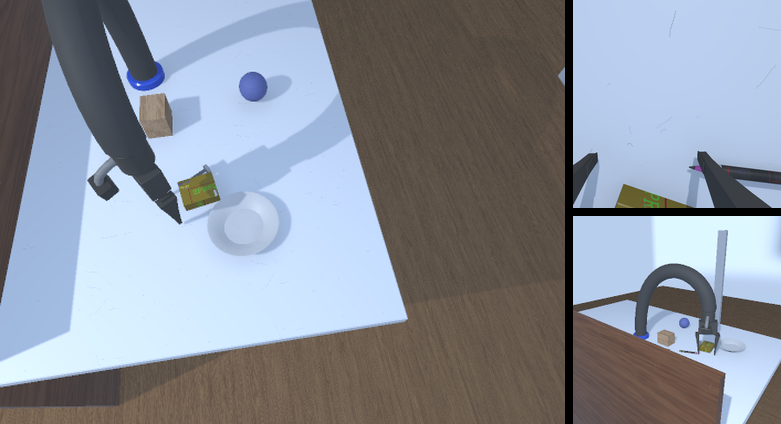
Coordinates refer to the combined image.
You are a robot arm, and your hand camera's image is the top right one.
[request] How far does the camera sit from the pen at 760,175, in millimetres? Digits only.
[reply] 157
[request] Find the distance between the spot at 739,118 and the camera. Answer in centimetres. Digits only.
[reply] 15.7
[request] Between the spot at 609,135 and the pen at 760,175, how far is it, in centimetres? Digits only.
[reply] 11.3
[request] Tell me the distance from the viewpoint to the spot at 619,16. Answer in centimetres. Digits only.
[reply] 13.9
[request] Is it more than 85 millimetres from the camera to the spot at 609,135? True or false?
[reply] True.
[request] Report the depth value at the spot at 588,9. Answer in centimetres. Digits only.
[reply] 13.7
